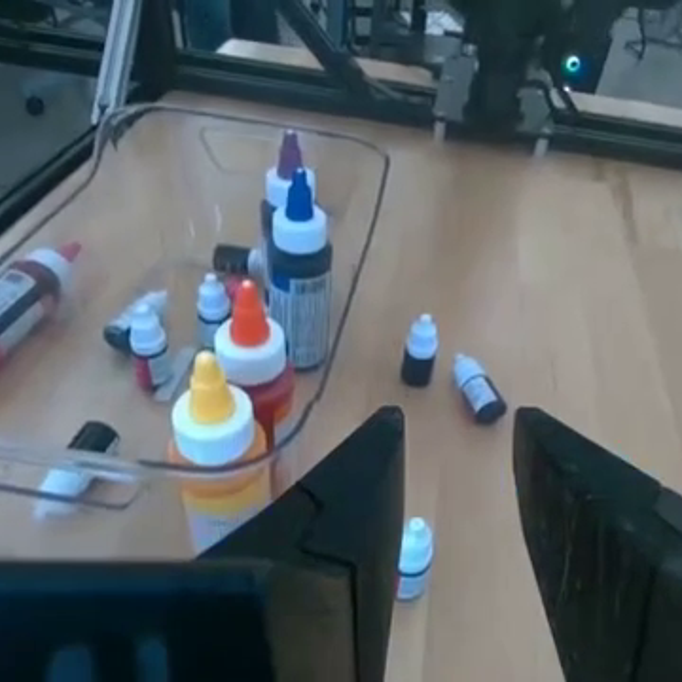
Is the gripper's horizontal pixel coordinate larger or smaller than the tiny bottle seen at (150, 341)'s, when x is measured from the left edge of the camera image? larger
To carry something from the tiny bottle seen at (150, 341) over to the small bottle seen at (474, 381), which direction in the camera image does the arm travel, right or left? right
